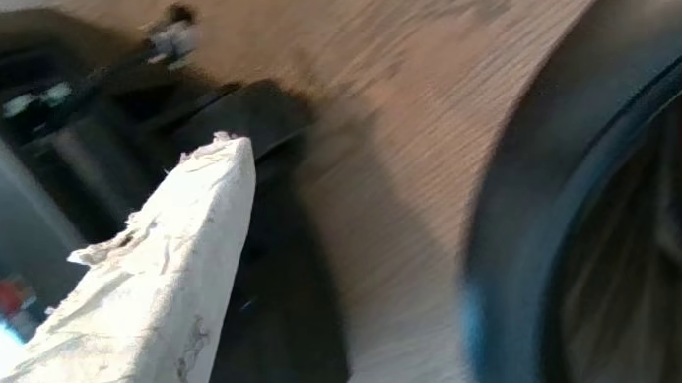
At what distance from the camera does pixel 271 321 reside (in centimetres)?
45.3

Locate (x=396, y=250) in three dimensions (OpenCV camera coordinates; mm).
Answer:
(53, 55, 594)

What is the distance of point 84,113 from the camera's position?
1.447 feet

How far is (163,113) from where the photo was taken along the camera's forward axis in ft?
1.669

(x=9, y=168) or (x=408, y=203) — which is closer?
(x=9, y=168)

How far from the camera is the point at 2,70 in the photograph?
429 millimetres

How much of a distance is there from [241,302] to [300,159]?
0.666 feet

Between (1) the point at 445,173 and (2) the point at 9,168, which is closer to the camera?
(2) the point at 9,168

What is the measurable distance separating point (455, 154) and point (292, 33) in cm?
17.7

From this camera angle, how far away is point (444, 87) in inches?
19.57

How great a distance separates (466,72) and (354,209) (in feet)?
0.598

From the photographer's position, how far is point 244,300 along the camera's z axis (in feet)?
1.450

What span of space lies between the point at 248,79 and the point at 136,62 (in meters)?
0.151

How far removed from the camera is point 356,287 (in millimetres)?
643

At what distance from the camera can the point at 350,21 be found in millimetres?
521

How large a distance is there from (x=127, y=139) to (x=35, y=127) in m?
0.053

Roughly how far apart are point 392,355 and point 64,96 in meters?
0.390

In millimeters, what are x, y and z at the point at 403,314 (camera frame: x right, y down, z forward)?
(63, 121, 623)

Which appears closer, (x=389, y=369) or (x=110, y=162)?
(x=110, y=162)

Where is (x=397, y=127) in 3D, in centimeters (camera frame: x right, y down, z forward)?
(4.9, -5.4, 53.7)

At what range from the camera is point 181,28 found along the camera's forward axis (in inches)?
19.03
